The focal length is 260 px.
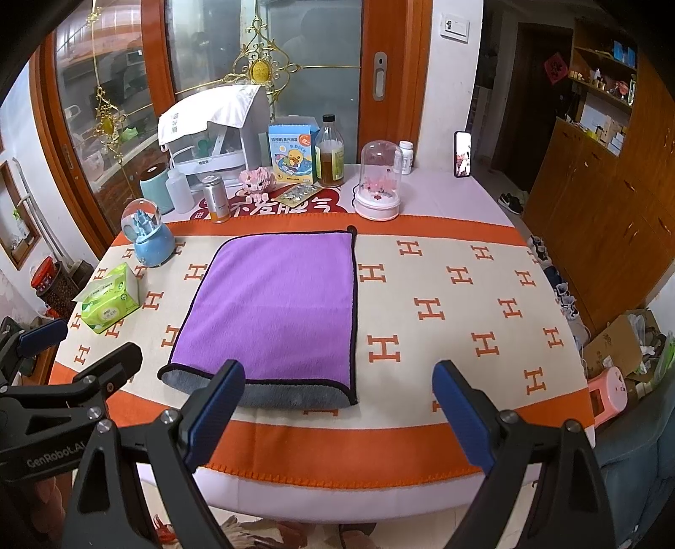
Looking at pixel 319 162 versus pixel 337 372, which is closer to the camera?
pixel 337 372

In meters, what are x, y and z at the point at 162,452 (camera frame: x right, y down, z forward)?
(-0.056, 0.052, 0.056)

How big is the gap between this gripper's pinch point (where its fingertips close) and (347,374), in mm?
228

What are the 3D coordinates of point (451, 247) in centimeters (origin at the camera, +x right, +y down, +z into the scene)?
(24.4, -9.2, 51.6)

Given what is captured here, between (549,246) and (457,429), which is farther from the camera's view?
(549,246)

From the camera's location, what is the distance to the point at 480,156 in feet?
8.982

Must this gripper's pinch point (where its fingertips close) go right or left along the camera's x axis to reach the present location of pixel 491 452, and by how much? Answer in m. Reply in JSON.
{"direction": "right", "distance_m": 0.050}

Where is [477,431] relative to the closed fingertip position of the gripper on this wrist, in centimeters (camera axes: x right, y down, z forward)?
(4.9, 1.4, -5.6)

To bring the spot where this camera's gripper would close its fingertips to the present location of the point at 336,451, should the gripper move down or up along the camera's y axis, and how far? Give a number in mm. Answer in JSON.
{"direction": "down", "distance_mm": 166}

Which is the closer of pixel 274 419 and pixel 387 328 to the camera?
pixel 274 419

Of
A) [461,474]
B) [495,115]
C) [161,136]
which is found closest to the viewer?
[461,474]

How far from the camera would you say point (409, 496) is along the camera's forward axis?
0.780 feet

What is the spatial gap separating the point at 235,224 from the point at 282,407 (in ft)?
1.422

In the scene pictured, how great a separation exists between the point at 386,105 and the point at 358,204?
0.390 metres

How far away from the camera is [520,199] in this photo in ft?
6.896

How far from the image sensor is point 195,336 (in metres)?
0.372

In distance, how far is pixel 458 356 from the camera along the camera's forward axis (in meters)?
0.361

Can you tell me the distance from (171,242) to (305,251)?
31.2cm

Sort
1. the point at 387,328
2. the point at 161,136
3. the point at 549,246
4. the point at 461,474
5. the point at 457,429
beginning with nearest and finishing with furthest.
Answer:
the point at 457,429
the point at 461,474
the point at 387,328
the point at 161,136
the point at 549,246

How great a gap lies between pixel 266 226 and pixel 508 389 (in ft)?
1.880

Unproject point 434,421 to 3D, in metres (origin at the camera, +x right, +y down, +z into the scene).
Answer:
(0.130, 0.178, 0.301)

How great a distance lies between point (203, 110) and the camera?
47.5cm

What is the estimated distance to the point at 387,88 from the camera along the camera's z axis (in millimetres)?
590

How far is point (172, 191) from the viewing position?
556mm

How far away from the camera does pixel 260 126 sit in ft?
2.067

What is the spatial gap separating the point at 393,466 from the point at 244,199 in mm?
678

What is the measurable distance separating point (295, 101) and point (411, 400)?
0.864 meters
